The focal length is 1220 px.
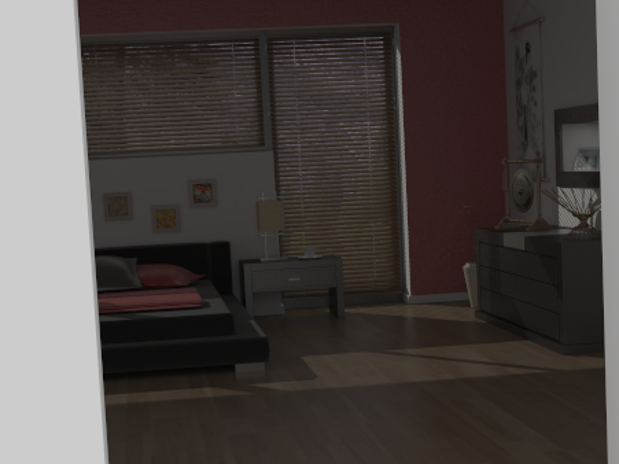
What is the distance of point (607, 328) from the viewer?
2917mm

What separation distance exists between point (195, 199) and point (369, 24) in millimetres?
1838

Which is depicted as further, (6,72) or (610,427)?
(610,427)

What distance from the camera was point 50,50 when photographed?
2.53m

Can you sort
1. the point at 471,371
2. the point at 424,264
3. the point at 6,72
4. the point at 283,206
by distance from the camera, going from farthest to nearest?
the point at 424,264 > the point at 283,206 > the point at 471,371 > the point at 6,72

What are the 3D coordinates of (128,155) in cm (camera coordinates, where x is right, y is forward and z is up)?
(-134, 904, 56)

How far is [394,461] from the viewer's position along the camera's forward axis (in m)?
4.43

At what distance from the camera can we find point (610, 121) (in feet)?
9.32

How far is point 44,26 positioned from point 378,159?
6.90 m

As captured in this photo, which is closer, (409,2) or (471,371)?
(471,371)

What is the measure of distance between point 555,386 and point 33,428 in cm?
361

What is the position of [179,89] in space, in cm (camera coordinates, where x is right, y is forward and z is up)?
(-97, 910, 105)

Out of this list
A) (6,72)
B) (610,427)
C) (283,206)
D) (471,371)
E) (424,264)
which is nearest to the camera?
(6,72)

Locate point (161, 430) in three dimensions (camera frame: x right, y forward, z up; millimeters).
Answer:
(-633, 5163, -848)

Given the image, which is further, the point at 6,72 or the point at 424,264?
the point at 424,264

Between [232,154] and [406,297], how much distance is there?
172 centimetres

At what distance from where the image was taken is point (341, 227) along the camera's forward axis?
9.31m

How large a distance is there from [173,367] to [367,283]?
3184mm

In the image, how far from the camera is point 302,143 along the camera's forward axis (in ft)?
30.2

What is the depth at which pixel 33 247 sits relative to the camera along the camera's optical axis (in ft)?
8.34

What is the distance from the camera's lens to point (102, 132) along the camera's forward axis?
29.6ft

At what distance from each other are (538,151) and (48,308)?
638 cm

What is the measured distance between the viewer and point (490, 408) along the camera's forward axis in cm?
528
